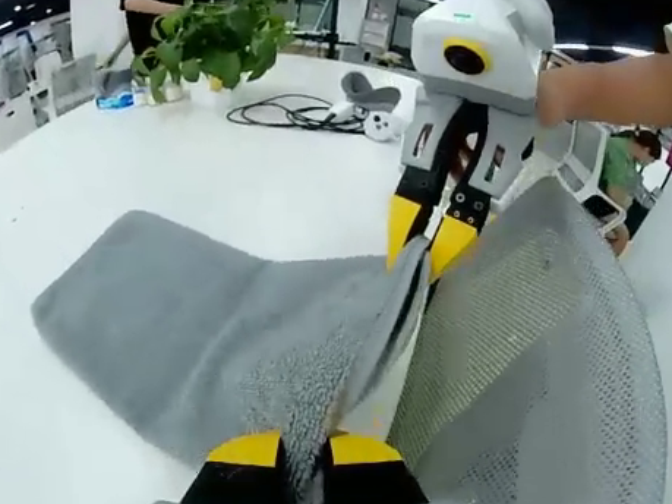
Prompt: What depth does the camera see the soft grey terry towel at [202, 337] at (inches)? Roughly is fine. Answer in JSON.
Response: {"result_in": 9}

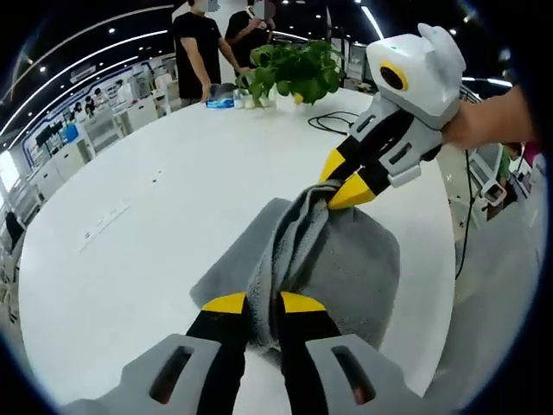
Prompt: What depth does the camera see the round white table at [173, 199] at (inches)? Roughly is fine. Answer in JSON.
Response: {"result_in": 12}

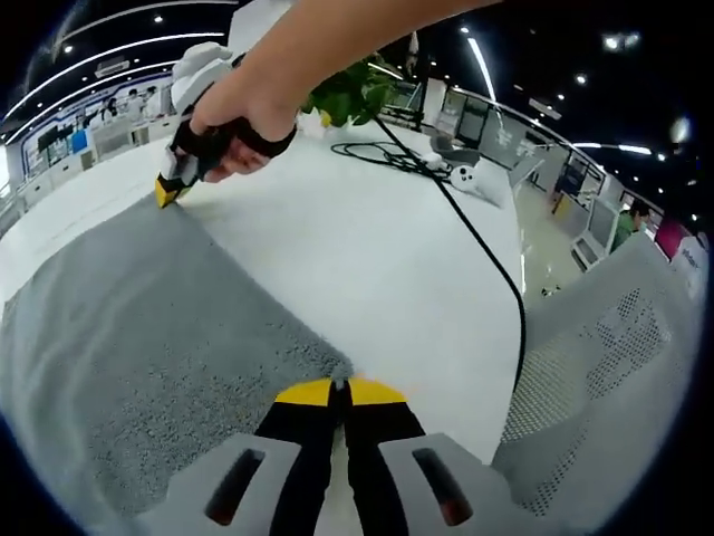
Prompt: What depth does the camera see the white table at [368, 246] at (inches)? Roughly is fine. Answer in JSON.
Response: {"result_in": 9}

